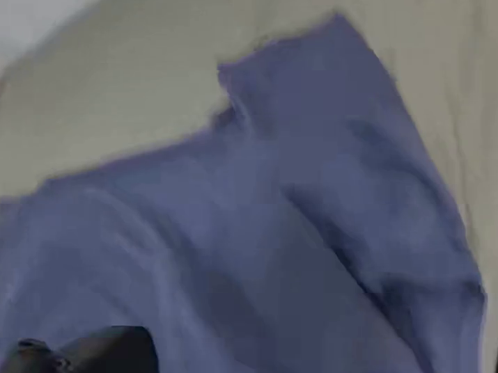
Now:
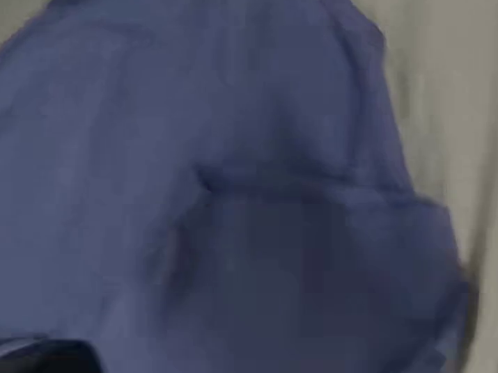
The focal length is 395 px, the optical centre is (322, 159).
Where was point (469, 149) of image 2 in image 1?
out of view
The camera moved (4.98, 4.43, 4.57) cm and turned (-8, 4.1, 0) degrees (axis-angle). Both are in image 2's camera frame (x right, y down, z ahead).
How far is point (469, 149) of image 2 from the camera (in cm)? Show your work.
Same point in image 1: out of view, so can't triangulate
Depth by eye ≈ 19.5 cm
